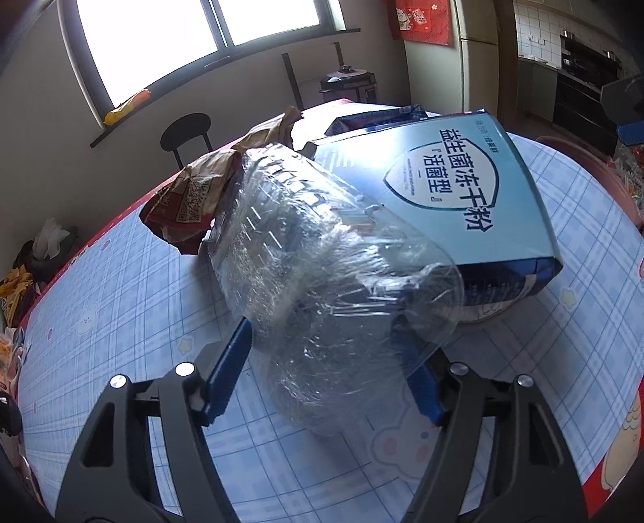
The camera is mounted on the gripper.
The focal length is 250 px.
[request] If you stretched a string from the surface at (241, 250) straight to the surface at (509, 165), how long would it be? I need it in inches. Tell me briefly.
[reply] Straight line: 6.2 inches.
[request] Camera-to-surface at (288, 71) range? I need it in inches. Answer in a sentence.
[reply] It's roughly 40.9 inches from the lens.
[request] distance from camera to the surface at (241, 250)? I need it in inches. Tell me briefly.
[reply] 5.5 inches or so.
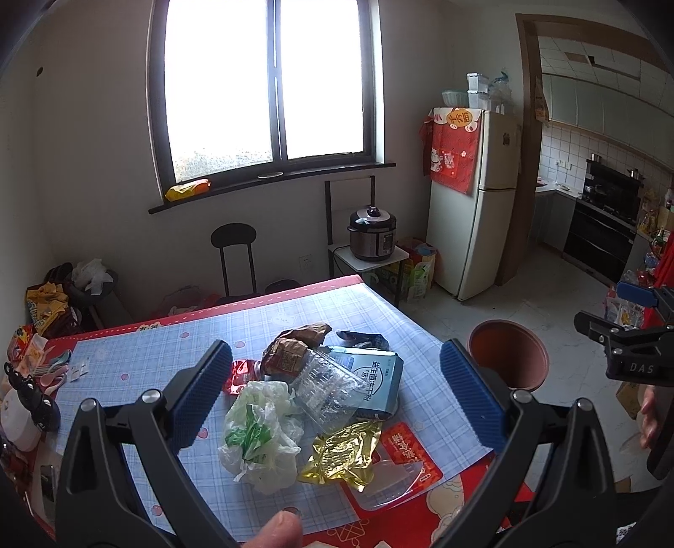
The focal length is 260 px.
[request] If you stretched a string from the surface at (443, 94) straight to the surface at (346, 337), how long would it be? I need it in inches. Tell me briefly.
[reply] Straight line: 69.3 inches.
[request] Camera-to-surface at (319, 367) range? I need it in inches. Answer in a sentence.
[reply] It's roughly 18.1 inches from the lens.
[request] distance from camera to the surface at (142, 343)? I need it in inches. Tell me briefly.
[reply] 22.9 inches or so.
